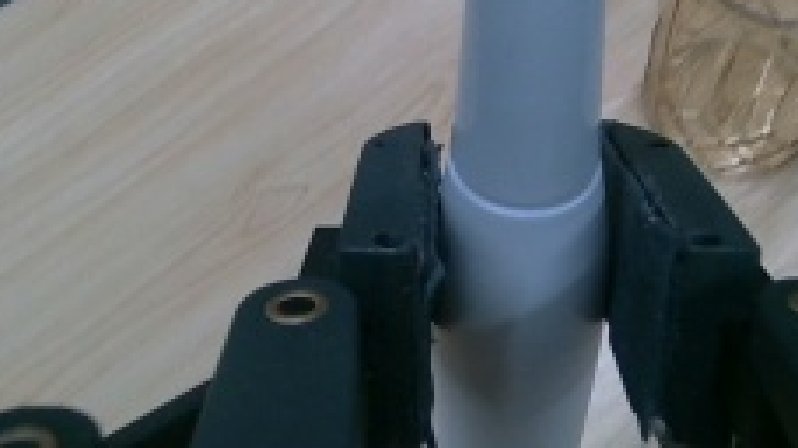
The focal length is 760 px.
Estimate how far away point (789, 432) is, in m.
0.062
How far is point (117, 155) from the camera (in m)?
0.331
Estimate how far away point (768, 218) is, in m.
0.291
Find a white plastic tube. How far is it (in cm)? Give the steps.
Location: (523, 183)
Edge pixels: (454, 140), (598, 145)
Apparent span = √((598 - 454)² + (145 - 140)²) = 144 px
Physical span ≈ 1.7 cm
Distance = focal length · physical span / apparent span = 760 · 1.7 / 144 = 9.0 cm
